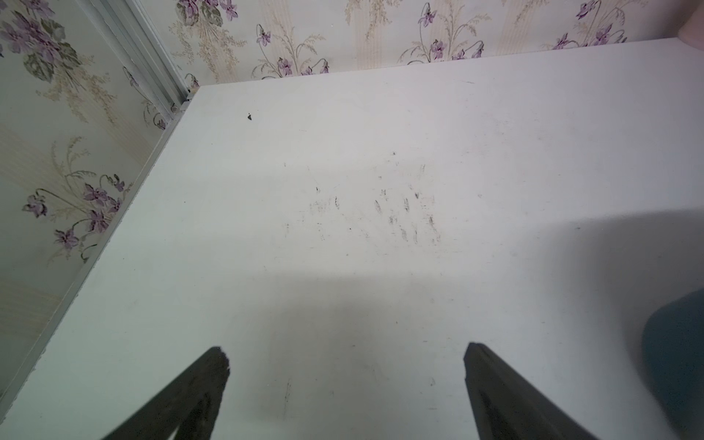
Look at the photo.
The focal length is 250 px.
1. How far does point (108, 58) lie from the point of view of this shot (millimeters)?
322 mm
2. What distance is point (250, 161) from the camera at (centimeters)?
27.6 cm
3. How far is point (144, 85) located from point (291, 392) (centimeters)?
45.2 cm
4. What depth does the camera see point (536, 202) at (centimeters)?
20.8 cm
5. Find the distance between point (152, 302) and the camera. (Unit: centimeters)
19.4 cm
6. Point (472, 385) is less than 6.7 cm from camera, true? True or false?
false
